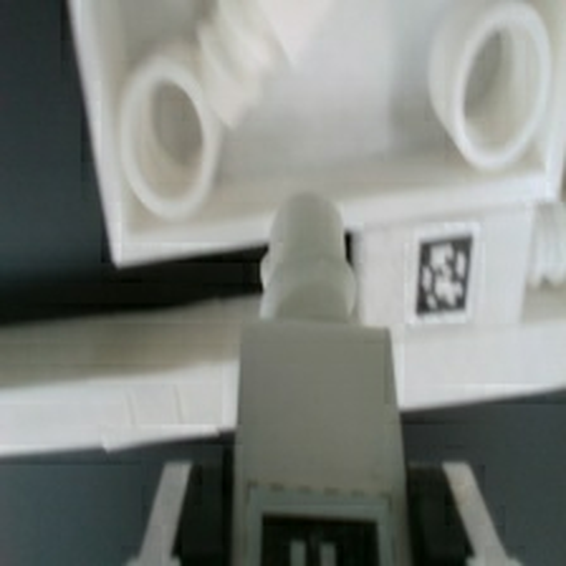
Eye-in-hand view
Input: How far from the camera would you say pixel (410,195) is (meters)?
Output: 0.146
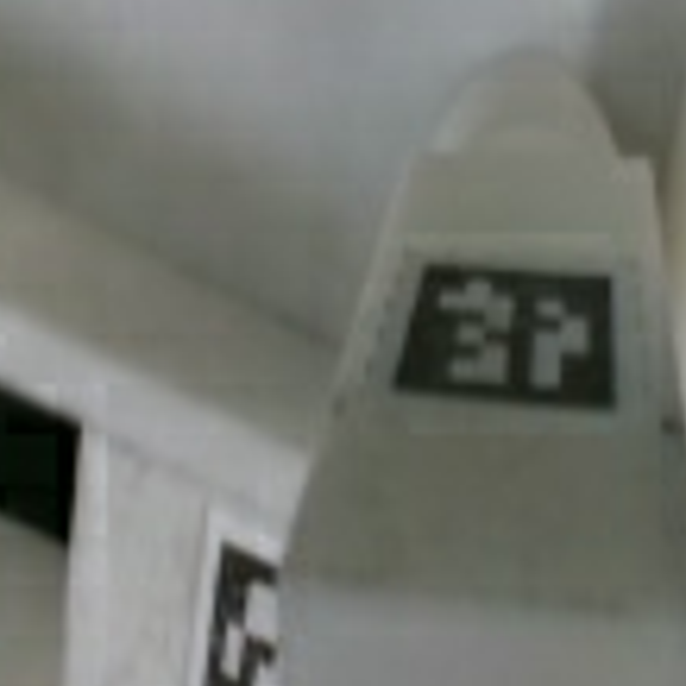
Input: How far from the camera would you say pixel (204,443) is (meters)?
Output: 0.145
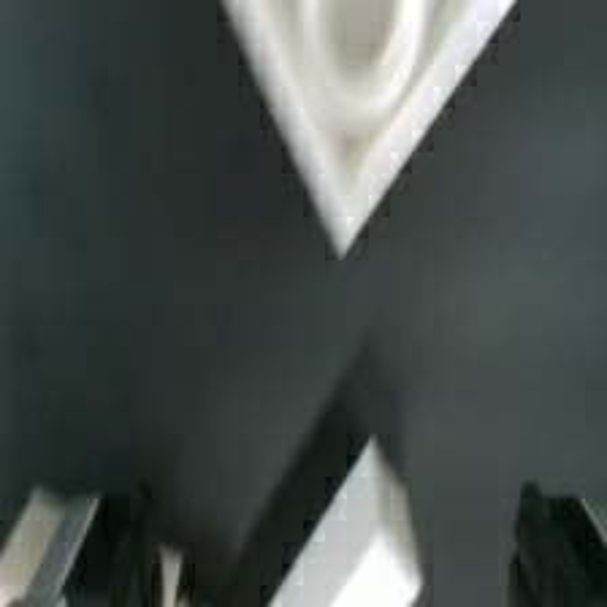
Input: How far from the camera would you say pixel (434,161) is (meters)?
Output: 0.149
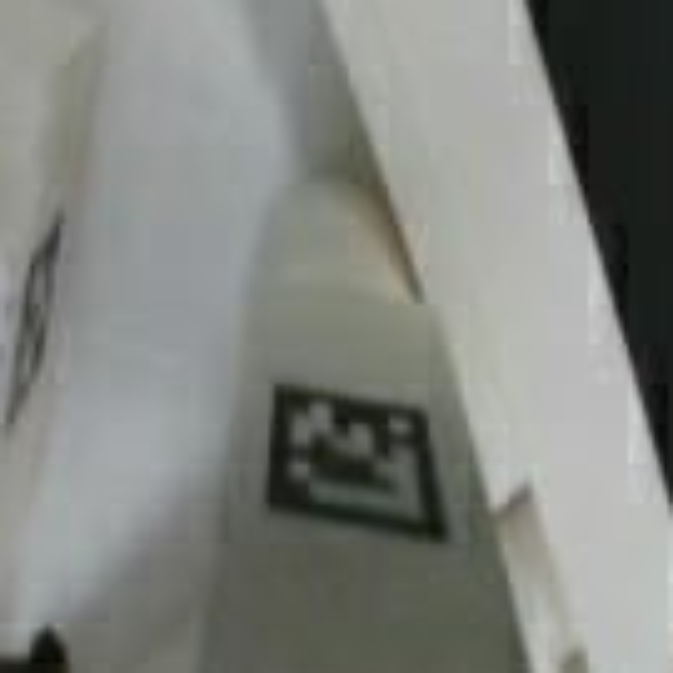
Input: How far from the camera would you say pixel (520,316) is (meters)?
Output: 0.133
